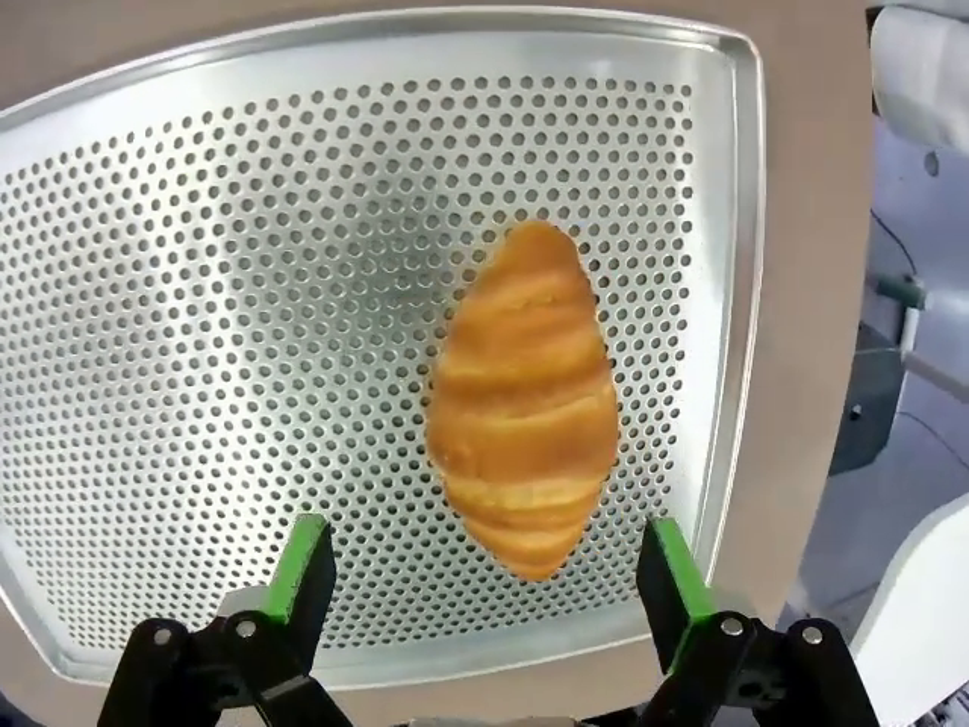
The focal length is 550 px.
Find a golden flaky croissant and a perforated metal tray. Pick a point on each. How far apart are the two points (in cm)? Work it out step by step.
Golden flaky croissant: at (523, 417), depth ≈ 17.5 cm
Perforated metal tray: at (250, 220), depth ≈ 17.9 cm
Offset in the image plane ≈ 11.8 cm
Depth offset = 17.9 − 17.5 = 0.4 cm
Straight-line distance = √(offset in the image plane² + depth offset²) = √(11.8² + 0.4²) = 11.8 cm
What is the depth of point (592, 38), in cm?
17.1
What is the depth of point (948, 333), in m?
1.418
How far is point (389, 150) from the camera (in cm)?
17.8
